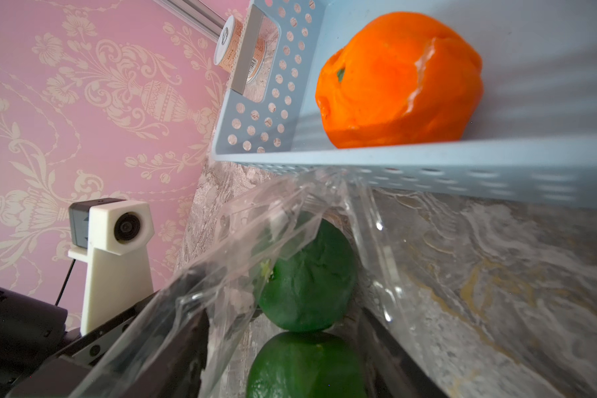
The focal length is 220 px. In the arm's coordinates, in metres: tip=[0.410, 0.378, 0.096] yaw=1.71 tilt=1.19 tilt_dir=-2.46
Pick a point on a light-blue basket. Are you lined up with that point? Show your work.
Light-blue basket: at (525, 154)
Going straight down, the gripper lands at: (380, 321)
Gap right in the image: about 0.087 m
Gap up in the image: about 0.036 m
Image right, in the arm's axes = (cos(yaw), sin(yaw)) = (cos(1.71), sin(1.71)) = (-0.139, 0.990)
Image up, in the arm's axes = (-sin(yaw), cos(yaw)) = (-0.990, -0.139)
Move = gap right * image right + gap up * image up = 0.087 * (-0.139, 0.990) + 0.036 * (-0.990, -0.139) = (-0.048, 0.081) m
Target = tip + move = (0.410, 0.378) + (-0.048, 0.081) = (0.362, 0.459) m
Length of the move = sqrt((-0.048)^2 + 0.081^2) = 0.094 m
Lined up (within 0.02 m)? 0.094 >= 0.02, so no
